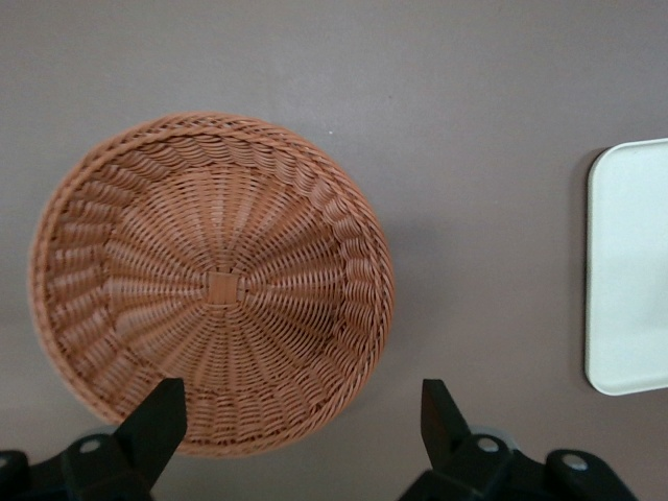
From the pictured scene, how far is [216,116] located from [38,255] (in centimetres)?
17.7

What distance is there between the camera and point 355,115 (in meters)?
0.363

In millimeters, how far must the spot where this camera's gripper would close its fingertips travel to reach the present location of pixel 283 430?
229

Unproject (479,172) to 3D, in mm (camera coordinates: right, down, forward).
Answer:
(135, -79, 383)

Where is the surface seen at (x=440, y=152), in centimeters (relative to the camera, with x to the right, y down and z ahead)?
(9.7, -9.6, 37.7)

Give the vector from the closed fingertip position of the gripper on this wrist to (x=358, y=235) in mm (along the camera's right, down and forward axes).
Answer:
(30, -70, 177)

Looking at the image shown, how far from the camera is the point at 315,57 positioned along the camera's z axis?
35.1 cm

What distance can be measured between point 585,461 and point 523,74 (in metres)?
0.367

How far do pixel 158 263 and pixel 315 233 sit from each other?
0.144 m

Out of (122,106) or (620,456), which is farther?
(620,456)

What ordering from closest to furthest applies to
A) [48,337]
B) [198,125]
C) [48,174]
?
[198,125]
[48,337]
[48,174]

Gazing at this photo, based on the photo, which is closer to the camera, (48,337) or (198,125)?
(198,125)

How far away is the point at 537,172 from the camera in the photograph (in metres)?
0.388

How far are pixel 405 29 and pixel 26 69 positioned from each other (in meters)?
0.320

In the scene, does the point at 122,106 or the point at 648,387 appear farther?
the point at 648,387

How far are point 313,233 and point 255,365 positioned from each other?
0.140 metres

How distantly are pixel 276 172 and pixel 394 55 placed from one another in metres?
0.147

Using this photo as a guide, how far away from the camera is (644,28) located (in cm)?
37.1

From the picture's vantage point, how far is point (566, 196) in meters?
0.395

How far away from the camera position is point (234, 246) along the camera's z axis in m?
0.363

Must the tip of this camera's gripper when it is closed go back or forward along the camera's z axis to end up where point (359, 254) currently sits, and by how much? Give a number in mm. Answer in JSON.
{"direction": "forward", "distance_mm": 188}

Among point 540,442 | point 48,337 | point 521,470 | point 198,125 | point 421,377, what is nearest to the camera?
point 521,470

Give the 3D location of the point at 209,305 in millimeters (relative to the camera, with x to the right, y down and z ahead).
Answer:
(-118, 46, 374)

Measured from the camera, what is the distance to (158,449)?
126 mm

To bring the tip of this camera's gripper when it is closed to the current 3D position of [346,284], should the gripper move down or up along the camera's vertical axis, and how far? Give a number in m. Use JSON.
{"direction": "up", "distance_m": 0.026}

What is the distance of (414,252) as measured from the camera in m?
0.393

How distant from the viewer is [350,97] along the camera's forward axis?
36.0cm
